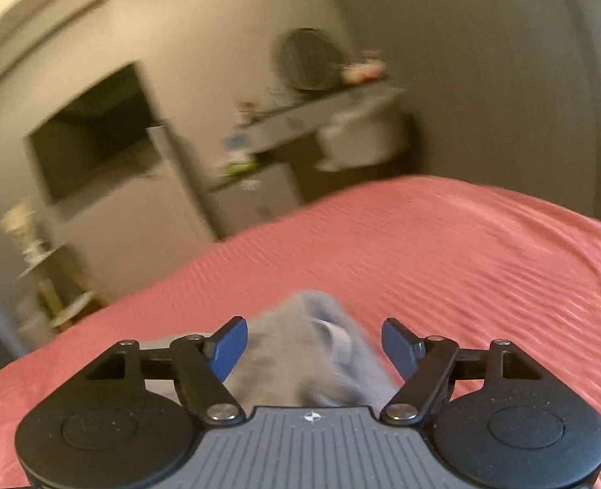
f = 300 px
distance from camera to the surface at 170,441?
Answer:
44 mm.
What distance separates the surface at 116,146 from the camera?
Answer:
1572 mm.
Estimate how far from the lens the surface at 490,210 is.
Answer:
410 mm.
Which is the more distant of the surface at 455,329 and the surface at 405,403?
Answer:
The surface at 455,329.
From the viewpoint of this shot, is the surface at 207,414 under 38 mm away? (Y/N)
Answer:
N.
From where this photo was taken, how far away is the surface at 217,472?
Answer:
39 mm.
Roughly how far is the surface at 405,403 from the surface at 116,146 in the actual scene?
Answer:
2028 mm.
